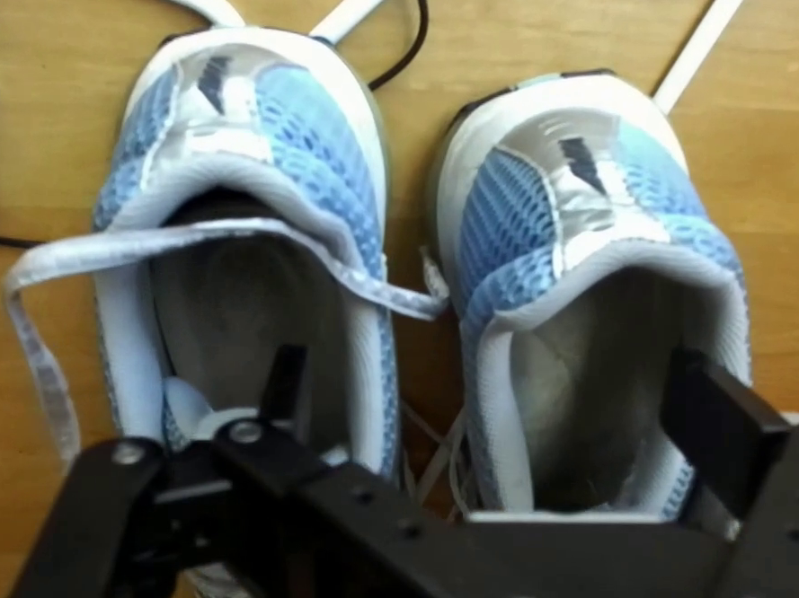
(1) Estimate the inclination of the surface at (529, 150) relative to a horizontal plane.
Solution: About 87°
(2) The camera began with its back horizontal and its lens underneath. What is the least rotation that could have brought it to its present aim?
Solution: About 29°
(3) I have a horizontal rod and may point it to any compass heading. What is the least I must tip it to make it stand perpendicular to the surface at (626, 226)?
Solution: About 25°
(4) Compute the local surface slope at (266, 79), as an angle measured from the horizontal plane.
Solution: About 78°
